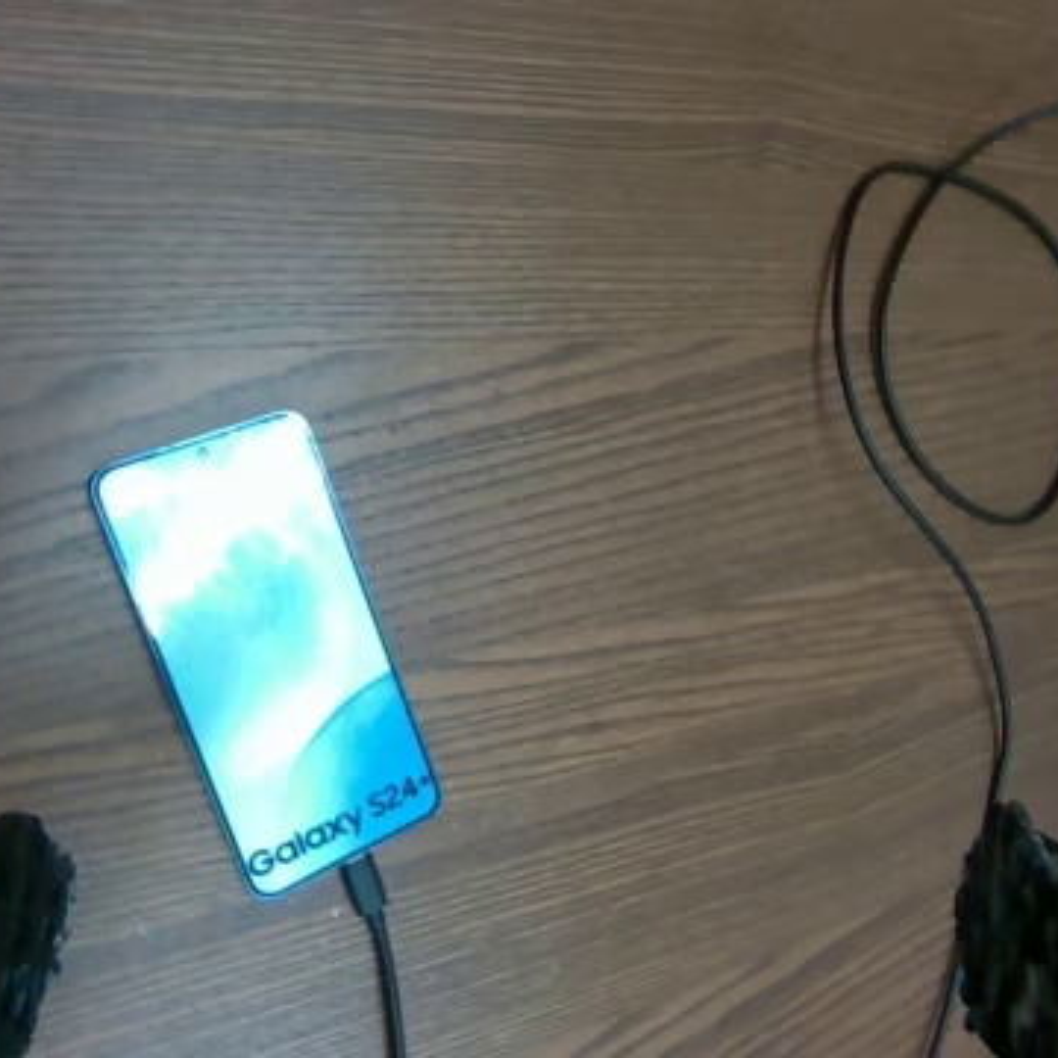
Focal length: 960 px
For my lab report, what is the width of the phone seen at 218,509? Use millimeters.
73 mm
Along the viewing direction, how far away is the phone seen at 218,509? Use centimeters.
32.4 cm
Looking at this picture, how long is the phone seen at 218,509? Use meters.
0.156 m
